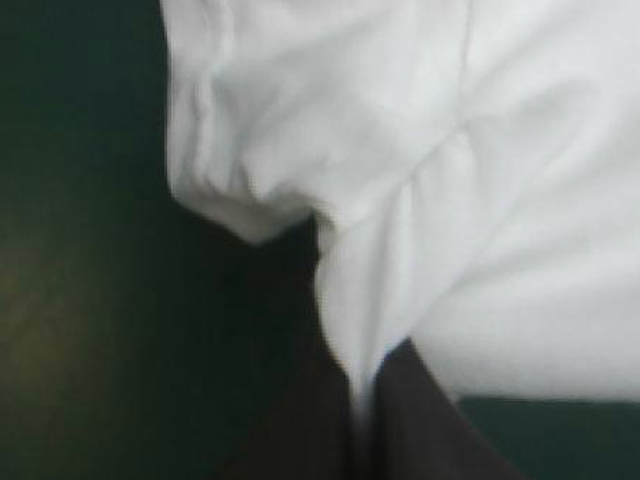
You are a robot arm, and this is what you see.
1. If I'm looking through this camera, how far away is pixel (33, 470), in cm? Answer in JSON.
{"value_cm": 21.3}
2. Which one is farther, camera-wise: pixel (35, 143) or pixel (509, 275)? Answer in JSON.
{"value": "pixel (35, 143)"}
3. depth from camera for pixel (229, 435)
In cm, please. Answer in JSON.
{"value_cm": 21.2}
4. does the camera sit more than 11 cm from pixel (50, 373)
Answer in JSON.
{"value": true}
